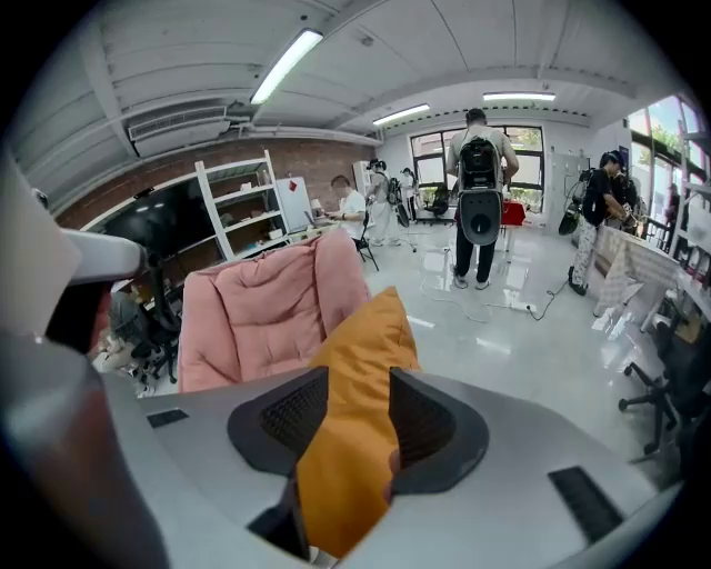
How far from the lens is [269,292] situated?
0.50m

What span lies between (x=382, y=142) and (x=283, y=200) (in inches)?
144.50

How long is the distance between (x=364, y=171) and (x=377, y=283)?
3507mm

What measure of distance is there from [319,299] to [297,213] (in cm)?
260.1

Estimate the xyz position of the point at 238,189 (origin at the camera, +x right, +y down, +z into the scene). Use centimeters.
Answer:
(-199.1, -162.4, 224.2)

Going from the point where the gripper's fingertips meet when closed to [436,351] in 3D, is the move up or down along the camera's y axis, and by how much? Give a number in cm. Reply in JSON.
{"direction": "down", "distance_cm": 39.7}

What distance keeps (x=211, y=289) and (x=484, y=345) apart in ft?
5.02

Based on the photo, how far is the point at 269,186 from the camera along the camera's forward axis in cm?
211.9

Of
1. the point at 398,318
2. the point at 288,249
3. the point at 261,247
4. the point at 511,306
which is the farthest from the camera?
the point at 261,247

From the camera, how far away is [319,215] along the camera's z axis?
128.93 inches

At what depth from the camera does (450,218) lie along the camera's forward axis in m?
3.97

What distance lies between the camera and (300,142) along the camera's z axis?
278.5cm

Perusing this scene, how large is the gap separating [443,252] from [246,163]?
10.437 ft

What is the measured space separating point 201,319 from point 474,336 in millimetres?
1524

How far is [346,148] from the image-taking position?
3.62 metres

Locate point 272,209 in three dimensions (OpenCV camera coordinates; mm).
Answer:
(-1448, -1319, 2563)

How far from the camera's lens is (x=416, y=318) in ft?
4.51

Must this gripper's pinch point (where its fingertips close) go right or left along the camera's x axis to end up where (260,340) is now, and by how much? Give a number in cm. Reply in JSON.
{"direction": "left", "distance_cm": 31.3}

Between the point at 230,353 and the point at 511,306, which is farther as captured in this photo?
the point at 511,306

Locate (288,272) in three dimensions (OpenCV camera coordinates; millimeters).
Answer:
(-217, -42, 506)

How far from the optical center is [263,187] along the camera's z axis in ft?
6.82

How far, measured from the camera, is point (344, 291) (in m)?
0.43

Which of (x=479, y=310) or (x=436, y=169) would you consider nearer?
(x=479, y=310)

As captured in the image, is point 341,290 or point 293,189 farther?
point 293,189

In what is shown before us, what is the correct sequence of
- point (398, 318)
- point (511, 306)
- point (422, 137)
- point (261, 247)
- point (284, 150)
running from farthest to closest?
point (422, 137)
point (284, 150)
point (261, 247)
point (511, 306)
point (398, 318)

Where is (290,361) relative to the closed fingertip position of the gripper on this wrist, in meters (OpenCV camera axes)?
(-0.207, 0.189, 0.386)

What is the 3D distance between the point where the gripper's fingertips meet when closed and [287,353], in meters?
0.48
